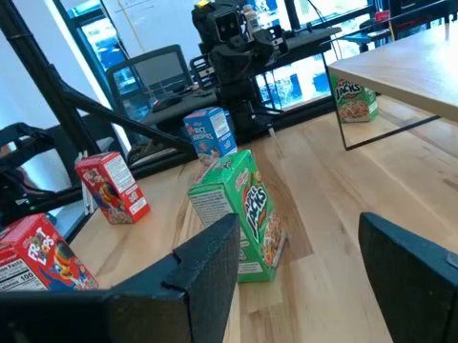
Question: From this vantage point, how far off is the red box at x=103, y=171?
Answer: Around 50 centimeters.

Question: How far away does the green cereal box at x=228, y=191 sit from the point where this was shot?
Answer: Roughly 27 centimeters.

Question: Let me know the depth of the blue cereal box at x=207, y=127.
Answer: I'd estimate 57 centimeters.

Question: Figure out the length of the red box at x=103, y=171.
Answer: 13 centimeters, roughly.

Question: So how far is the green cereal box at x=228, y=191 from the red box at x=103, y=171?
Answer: About 33 centimeters.

